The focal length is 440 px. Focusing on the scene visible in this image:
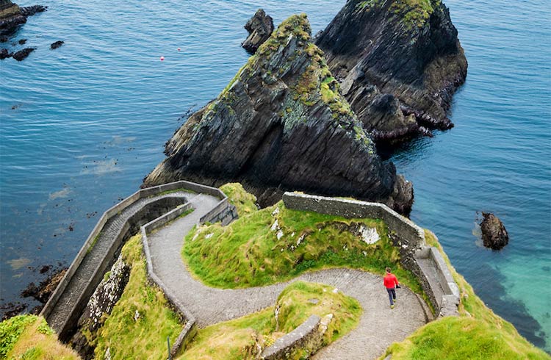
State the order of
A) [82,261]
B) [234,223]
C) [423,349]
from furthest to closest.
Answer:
[82,261] > [234,223] > [423,349]

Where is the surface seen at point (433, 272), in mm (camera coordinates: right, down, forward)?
(8466, 4969, 23266)

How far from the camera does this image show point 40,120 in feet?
243

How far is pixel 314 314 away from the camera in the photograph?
19.4m

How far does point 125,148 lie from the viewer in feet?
217

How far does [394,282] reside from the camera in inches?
858

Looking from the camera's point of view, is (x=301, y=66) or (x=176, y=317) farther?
(x=301, y=66)

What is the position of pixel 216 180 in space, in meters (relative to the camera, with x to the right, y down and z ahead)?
(-7.21, 0.04, 53.06)

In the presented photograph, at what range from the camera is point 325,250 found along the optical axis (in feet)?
91.5

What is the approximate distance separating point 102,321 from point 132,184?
90.0 ft

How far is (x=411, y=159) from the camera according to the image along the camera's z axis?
61.0m

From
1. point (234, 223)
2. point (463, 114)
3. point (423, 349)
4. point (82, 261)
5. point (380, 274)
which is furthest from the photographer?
point (463, 114)

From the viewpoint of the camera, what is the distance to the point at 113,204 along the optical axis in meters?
53.4

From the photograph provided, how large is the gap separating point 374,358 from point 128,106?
7100 centimetres

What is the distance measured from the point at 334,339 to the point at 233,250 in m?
12.3

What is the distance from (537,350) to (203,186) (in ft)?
116

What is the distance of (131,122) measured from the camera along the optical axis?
242ft

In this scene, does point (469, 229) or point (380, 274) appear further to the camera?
point (469, 229)

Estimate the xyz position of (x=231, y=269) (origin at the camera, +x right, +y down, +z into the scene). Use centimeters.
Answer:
(-301, 604, 2945)

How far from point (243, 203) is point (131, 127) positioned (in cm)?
3537

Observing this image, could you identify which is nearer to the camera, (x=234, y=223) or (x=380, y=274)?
(x=380, y=274)

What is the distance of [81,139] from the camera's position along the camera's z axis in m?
68.4

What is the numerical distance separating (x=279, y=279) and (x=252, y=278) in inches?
71.3
